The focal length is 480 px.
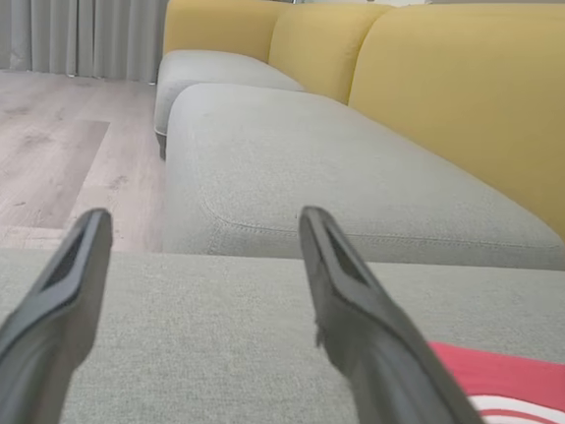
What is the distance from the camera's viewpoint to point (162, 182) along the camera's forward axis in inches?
61.74

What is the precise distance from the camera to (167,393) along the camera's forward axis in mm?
259

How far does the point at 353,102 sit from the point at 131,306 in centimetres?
140.0

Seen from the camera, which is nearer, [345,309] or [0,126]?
[345,309]

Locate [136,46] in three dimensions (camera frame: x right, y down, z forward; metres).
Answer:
(-1.048, -1.195, 3.295)

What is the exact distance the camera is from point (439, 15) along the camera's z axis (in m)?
1.254

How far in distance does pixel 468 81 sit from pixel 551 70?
0.716 ft

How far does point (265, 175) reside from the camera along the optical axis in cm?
71.1

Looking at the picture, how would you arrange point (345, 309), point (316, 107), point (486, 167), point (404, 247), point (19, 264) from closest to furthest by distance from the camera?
point (345, 309) → point (19, 264) → point (404, 247) → point (486, 167) → point (316, 107)

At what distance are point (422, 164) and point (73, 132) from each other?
5.168 ft

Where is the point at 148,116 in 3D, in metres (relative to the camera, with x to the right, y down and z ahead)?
(-0.697, -0.501, 2.427)

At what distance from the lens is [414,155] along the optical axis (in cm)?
93.9

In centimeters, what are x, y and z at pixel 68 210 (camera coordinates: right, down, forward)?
(-59.2, -0.4, 126.3)

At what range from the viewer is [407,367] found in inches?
2.88

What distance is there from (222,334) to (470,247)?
455mm

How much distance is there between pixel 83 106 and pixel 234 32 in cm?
93.0

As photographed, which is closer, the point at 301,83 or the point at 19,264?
the point at 19,264

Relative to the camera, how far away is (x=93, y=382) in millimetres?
255

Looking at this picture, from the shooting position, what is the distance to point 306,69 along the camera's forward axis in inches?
81.33

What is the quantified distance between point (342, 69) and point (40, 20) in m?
2.464

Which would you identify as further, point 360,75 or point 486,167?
point 360,75

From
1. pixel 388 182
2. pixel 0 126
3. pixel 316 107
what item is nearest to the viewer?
pixel 388 182

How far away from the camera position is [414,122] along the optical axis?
125.3 cm
